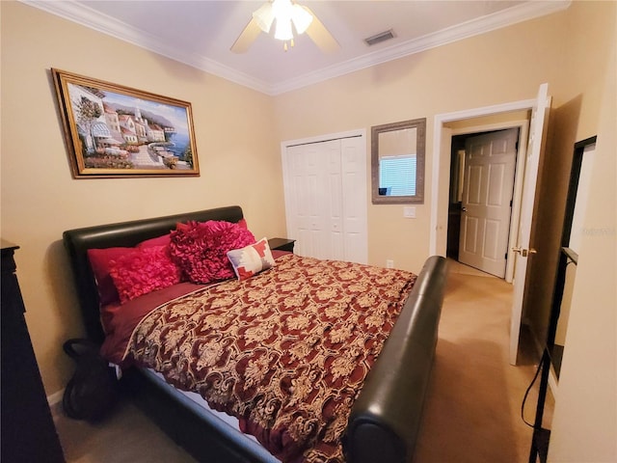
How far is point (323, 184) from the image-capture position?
3393 millimetres

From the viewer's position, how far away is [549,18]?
6.56ft

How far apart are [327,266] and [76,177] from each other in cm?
205

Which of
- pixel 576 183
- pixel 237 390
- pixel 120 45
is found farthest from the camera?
pixel 120 45

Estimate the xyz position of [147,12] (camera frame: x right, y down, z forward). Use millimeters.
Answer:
(-1234, -1676, 1894)

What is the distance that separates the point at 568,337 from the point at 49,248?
2827mm

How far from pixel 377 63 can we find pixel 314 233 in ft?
7.23

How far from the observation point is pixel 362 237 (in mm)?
3229

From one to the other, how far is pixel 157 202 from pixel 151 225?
28 centimetres

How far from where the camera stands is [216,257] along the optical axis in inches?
79.6

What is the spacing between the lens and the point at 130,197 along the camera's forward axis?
2.16m

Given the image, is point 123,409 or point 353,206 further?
point 353,206

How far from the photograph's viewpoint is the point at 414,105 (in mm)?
2650

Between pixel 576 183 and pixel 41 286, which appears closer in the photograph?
pixel 576 183

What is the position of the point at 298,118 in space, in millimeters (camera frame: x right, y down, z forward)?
(-139, -1550, 3391)

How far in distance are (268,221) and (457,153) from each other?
3421 millimetres

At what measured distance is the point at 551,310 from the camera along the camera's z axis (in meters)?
1.15

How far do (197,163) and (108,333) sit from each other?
1702mm

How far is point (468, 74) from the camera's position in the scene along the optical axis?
2.36 metres

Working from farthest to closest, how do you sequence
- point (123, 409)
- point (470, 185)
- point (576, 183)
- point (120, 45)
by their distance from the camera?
point (470, 185), point (120, 45), point (123, 409), point (576, 183)

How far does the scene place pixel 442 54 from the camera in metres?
2.43

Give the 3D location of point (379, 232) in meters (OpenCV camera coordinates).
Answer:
(0.89, 0.02, 3.10)

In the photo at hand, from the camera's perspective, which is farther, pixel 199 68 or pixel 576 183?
pixel 199 68
